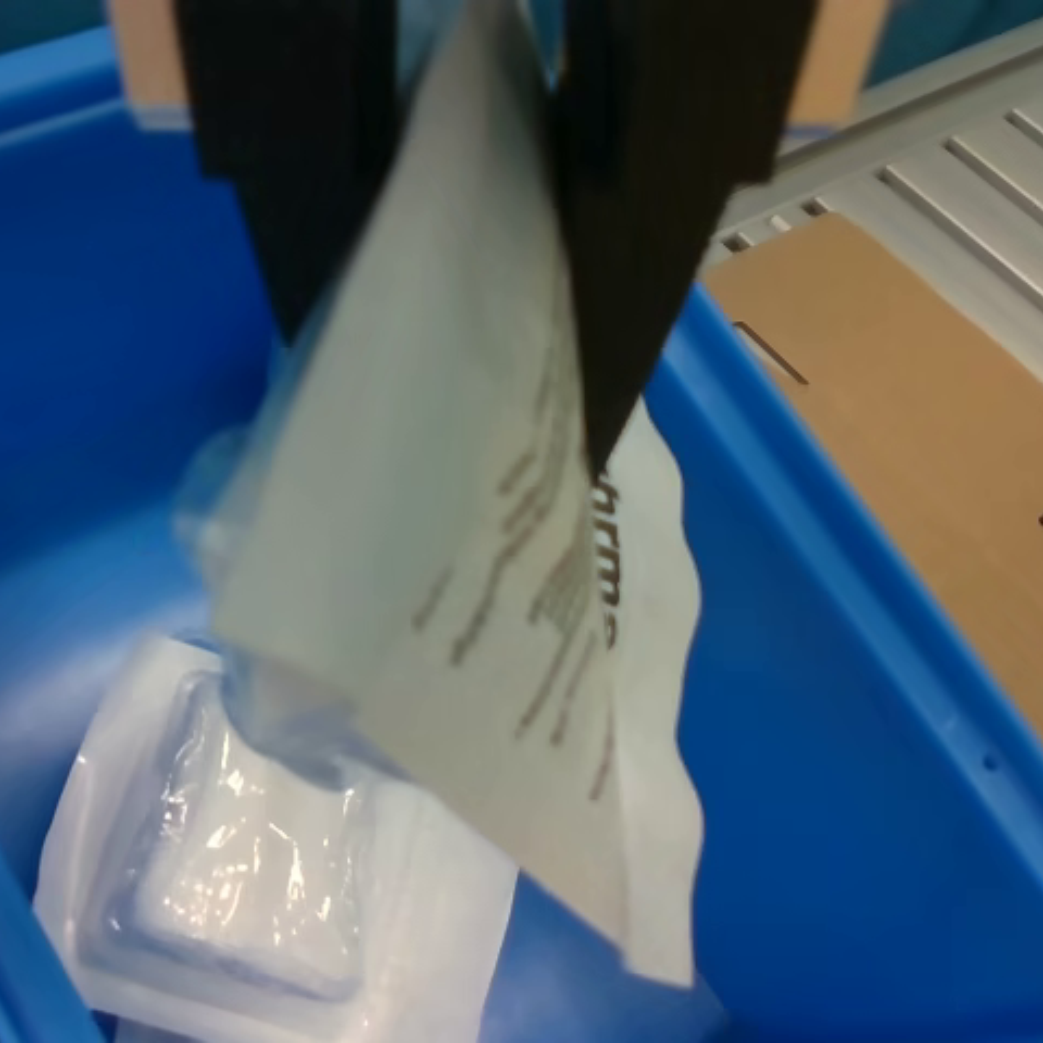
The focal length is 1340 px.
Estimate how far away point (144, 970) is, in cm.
23.6
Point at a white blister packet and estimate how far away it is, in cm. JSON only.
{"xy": [224, 900], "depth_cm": 22.5}
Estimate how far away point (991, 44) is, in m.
0.578
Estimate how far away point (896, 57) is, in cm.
57.4
